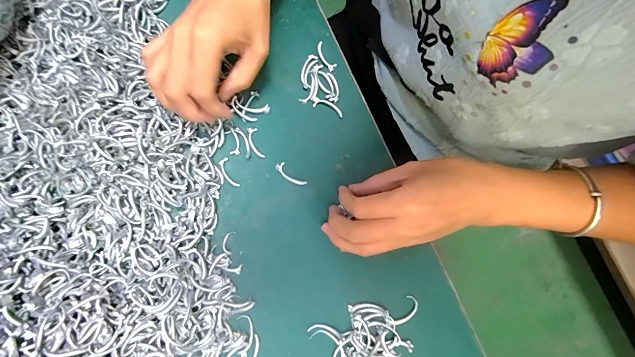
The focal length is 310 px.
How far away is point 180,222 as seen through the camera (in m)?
0.276

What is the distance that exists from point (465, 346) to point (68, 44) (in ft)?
1.462

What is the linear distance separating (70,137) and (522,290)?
3.710 feet

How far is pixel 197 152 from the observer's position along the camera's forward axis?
0.285m

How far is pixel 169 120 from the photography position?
0.934ft

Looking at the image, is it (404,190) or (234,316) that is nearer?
(404,190)

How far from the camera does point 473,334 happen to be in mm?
257

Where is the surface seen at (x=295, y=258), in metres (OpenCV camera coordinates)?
(-0.019, 0.070, 0.272)

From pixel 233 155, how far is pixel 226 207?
0.158ft

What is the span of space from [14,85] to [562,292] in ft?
4.105

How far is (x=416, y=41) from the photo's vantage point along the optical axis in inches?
11.02

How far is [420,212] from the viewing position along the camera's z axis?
0.721ft

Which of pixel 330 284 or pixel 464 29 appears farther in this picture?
pixel 330 284

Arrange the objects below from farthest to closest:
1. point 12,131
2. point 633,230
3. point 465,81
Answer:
1. point 12,131
2. point 633,230
3. point 465,81

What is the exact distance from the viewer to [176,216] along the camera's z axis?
277mm

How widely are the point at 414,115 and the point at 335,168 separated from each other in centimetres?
14.8

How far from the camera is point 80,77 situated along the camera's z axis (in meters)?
0.277

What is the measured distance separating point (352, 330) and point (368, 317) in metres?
0.017

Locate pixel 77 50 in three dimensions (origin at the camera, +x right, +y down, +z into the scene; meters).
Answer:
(-0.223, -0.119, 0.292)

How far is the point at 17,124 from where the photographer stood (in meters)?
0.286

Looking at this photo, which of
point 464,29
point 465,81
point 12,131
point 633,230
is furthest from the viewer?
point 12,131

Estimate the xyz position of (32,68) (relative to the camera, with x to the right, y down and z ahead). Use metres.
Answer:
(-0.268, -0.104, 0.295)

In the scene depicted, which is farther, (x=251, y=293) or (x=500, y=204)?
(x=251, y=293)
